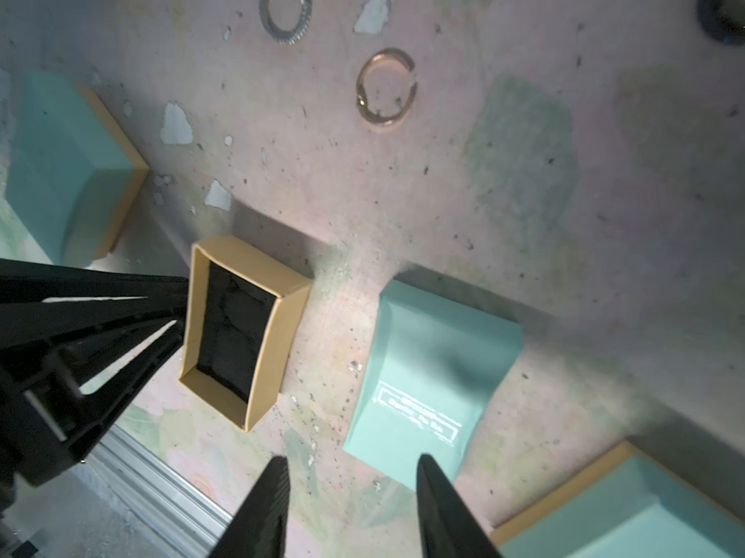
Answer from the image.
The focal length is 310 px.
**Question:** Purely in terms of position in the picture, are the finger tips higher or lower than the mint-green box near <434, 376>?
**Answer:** lower

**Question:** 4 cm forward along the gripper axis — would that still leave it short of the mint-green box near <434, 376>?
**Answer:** nope

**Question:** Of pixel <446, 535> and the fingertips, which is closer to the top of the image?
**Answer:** the fingertips

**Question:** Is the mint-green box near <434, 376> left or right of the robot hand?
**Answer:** right

